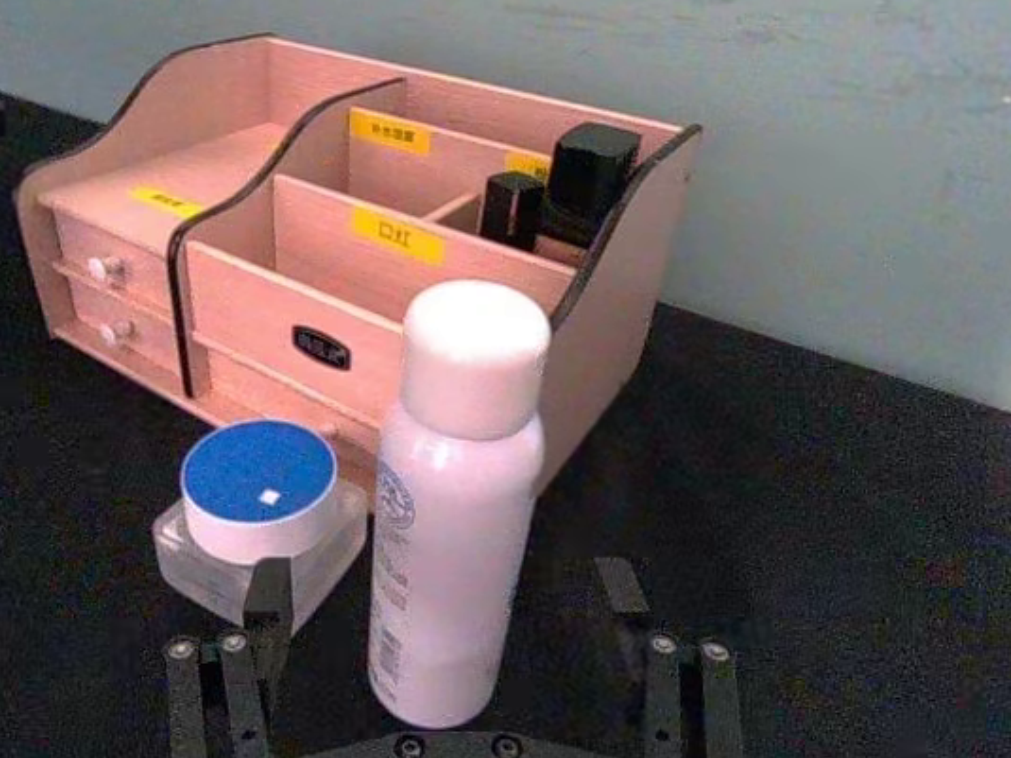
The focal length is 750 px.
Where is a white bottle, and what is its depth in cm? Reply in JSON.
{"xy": [460, 450], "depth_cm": 18.0}
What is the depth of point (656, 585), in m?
0.295
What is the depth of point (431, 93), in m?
0.420
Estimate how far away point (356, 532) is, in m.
0.291
